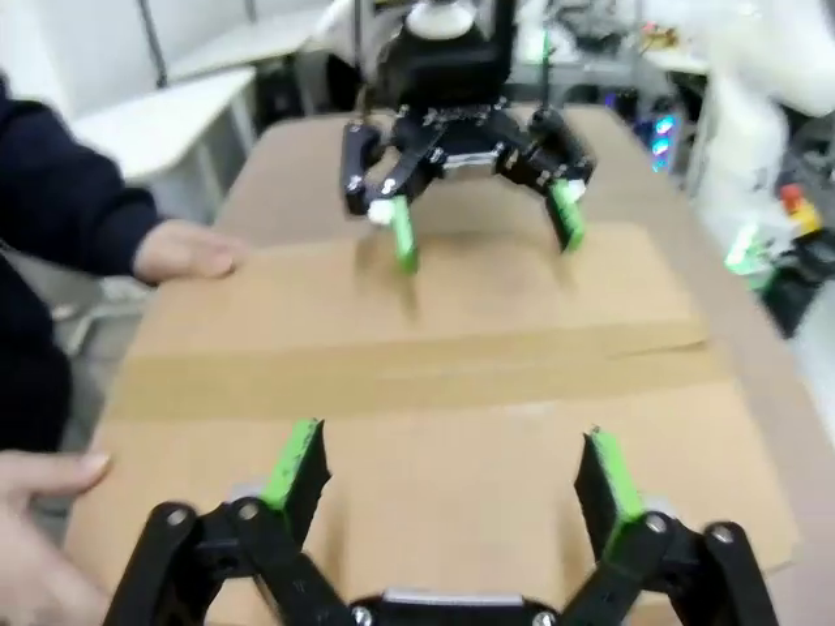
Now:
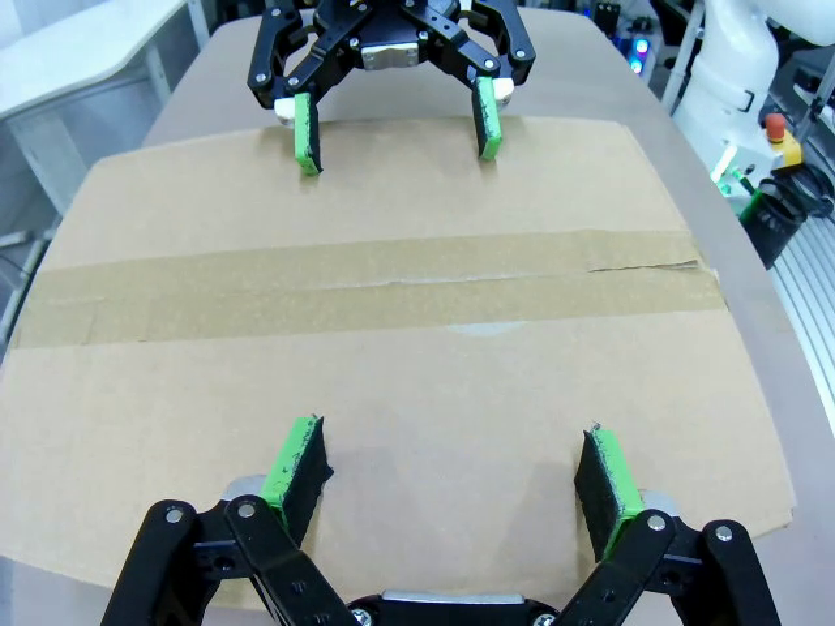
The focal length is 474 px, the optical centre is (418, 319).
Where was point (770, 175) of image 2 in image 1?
[789, 246]
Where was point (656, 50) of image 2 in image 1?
[679, 127]
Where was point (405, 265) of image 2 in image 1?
[454, 358]
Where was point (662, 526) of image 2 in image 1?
on the gripper
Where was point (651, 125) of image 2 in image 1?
[670, 218]
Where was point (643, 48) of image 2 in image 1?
[664, 129]
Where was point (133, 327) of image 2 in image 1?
[216, 408]
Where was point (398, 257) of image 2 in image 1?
[448, 351]
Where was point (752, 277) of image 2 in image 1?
[769, 348]
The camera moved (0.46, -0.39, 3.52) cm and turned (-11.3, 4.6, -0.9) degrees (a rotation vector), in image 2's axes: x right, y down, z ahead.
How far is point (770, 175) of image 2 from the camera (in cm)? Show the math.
Same point in image 1: (789, 246)
Lens distortion: too large to triangulate
Depth ≈ 57.3 cm
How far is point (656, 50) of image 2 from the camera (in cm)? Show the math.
Same point in image 1: (679, 127)
Lens distortion: too large to triangulate
Depth ≈ 158.6 cm
